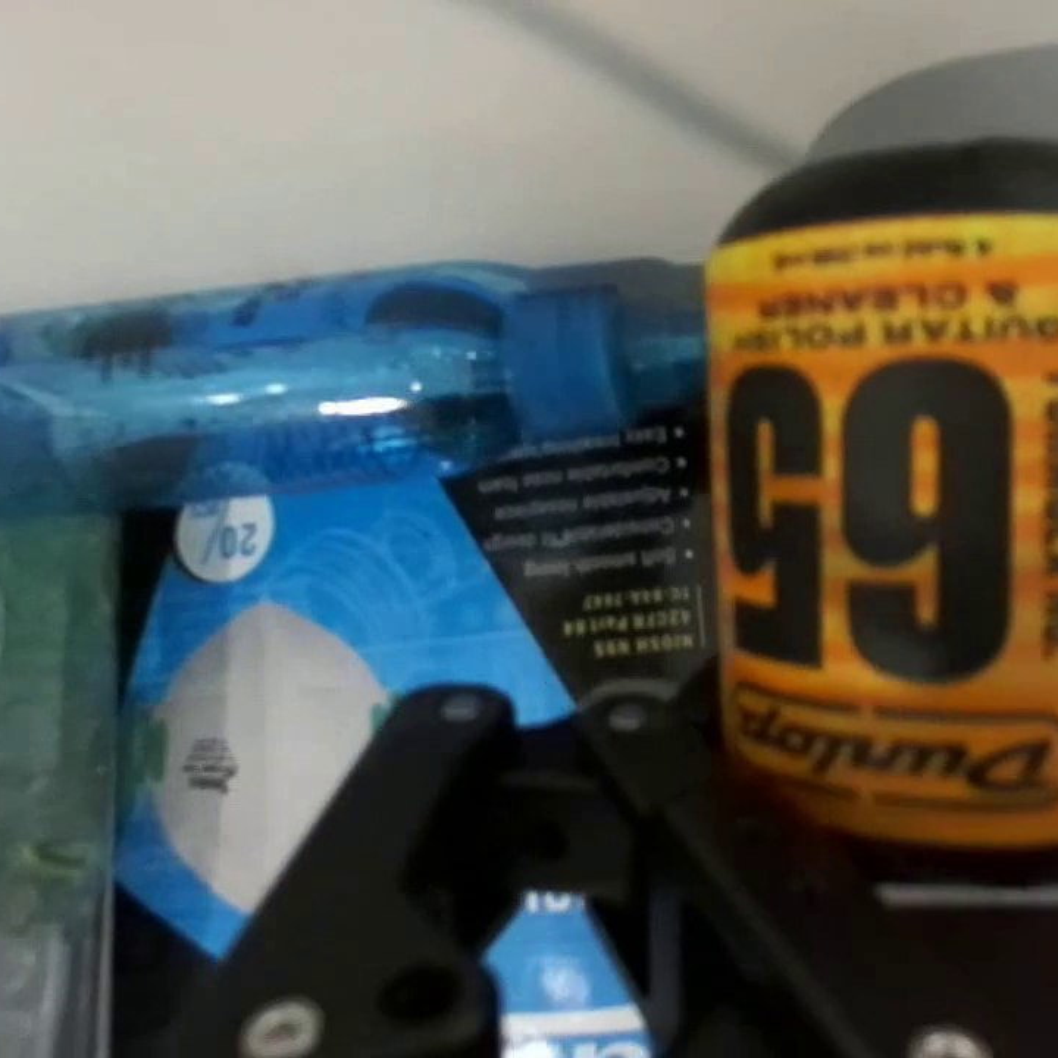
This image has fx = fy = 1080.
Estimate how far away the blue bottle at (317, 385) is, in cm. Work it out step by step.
True span ≈ 3.1 cm
Endpoints: (306, 281), (329, 486)
Apparent span = √((329 - 306)² + (486 - 281)²) = 206 px
Distance = focal length × true span / apparent span = 1080 × 3.1 / 206 = 16.3 cm
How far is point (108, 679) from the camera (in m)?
0.19
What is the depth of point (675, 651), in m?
0.18
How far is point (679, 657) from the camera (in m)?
0.18
